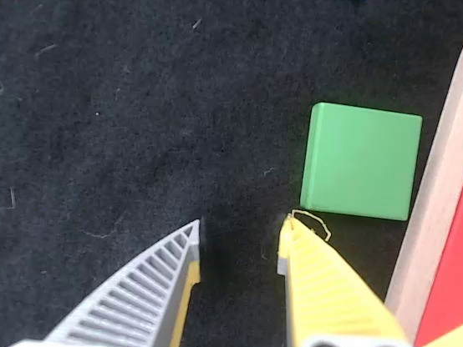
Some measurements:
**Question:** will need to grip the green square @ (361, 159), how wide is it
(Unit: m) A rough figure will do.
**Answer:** 0.03

